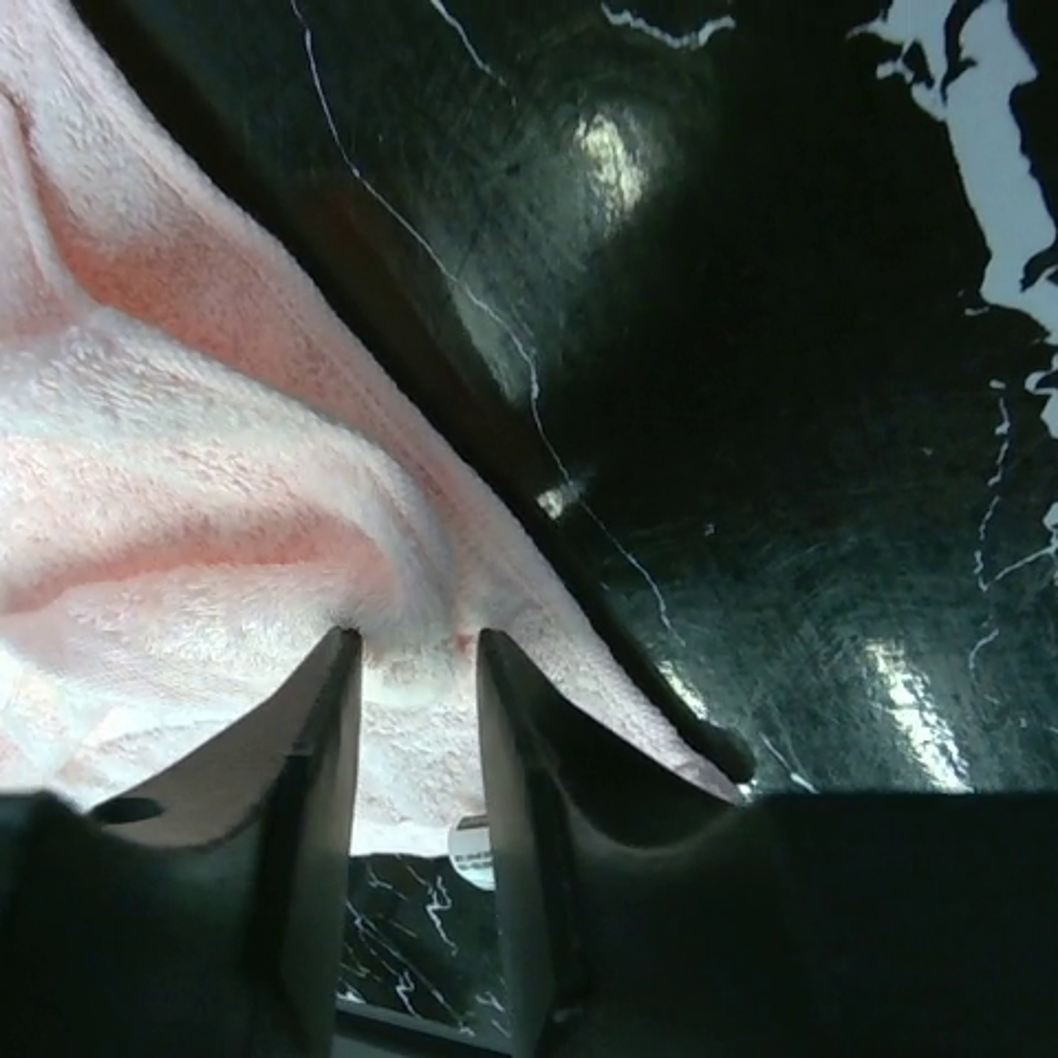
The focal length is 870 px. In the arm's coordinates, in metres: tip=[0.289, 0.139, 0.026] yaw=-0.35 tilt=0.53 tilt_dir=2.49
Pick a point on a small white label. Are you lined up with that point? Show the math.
Small white label: at (470, 849)
Going straight down, the gripper lands at: (431, 631)
Error right in the picture ≈ 0.011 m
Error up in the picture ≈ -0.061 m
Picture right, in the arm's axes = (cos(yaw), sin(yaw)) = (cos(-0.35), sin(-0.35)) = (0.939, -0.343)
Picture up, in the arm's axes = (-sin(yaw), cos(yaw)) = (0.343, 0.939)
Move = error right × picture right + error up × picture up = 0.011 × (0.939, -0.343) + (-0.061) × (0.343, 0.939) = (-0.011, -0.061) m
Target = tip + move = (0.289, 0.139) + (-0.011, -0.061) = (0.278, 0.078) m
Length of the move = √((-0.011)² + (-0.061)²) = 0.062 m
Lined up (within 0.02 m)? 0.062 ≥ 0.02, so no
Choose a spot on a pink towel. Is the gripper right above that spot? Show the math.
Pink towel: at (49, 424)
Going straight down, the gripper lands at: (431, 631)
Error right in the picture ≈ -0.064 m
Error up in the picture ≈ 0.033 m
Picture right, in the arm's axes = (cos(yaw), sin(yaw)) = (cos(-0.35), sin(-0.35)) = (0.939, -0.343)
Picture up, in the arm's axes = (-sin(yaw), cos(yaw)) = (0.343, 0.939)
Move = error right × picture right + error up × picture up = -0.064 × (0.939, -0.343) + 0.033 × (0.343, 0.939) = (-0.049, 0.053) m
Target = tip + move = (0.289, 0.139) + (-0.049, 0.053) = (0.240, 0.192) m
Length of the move = √((-0.049)² + 0.053²) = 0.072 m
Lined up (within 0.02 m)? 0.072 ≥ 0.02, so no
